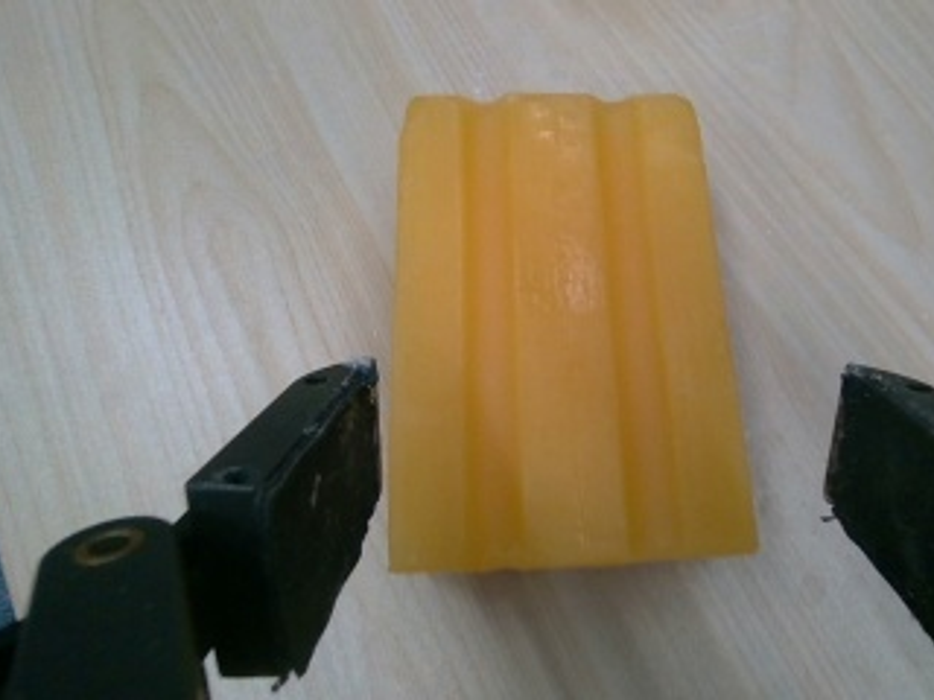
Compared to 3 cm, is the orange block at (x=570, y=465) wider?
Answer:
yes
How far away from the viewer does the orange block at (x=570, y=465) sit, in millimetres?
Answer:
126 mm
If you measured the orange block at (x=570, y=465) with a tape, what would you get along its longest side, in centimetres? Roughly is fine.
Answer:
10 cm
